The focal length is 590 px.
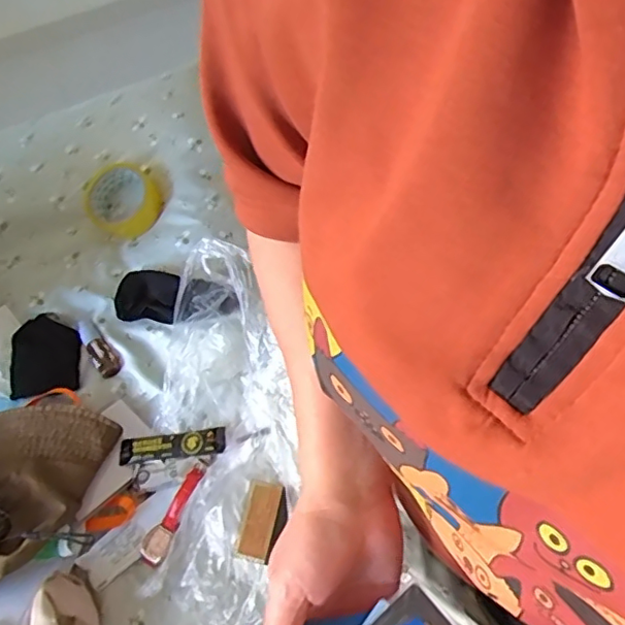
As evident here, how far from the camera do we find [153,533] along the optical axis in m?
0.645

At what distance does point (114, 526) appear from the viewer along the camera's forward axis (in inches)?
25.29

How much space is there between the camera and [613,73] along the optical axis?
139 mm

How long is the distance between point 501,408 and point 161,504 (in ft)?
1.816

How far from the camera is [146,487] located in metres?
0.656

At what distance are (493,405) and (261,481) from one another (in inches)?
19.80

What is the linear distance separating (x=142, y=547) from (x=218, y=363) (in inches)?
8.44

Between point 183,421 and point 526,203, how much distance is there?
0.570 metres

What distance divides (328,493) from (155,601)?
37.3 centimetres

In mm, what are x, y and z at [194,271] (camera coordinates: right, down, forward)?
(-140, -48, 701)

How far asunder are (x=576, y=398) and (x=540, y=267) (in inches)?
1.48

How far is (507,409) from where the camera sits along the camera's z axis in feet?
0.596

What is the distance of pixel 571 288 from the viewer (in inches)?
6.65

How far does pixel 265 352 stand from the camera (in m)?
0.654

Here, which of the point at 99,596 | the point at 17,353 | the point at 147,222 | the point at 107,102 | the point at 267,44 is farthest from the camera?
the point at 107,102

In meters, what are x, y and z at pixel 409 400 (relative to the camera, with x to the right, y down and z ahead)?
(0.032, 0.029, 0.194)

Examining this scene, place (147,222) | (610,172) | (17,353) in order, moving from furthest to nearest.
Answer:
(147,222)
(17,353)
(610,172)

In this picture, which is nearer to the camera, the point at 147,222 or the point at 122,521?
the point at 122,521

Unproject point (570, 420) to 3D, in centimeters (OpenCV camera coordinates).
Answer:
(7.1, 3.0, 16.5)

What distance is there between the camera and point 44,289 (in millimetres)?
774

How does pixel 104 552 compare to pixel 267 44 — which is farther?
pixel 104 552

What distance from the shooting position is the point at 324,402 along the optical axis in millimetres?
365

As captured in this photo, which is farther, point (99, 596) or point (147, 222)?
point (147, 222)
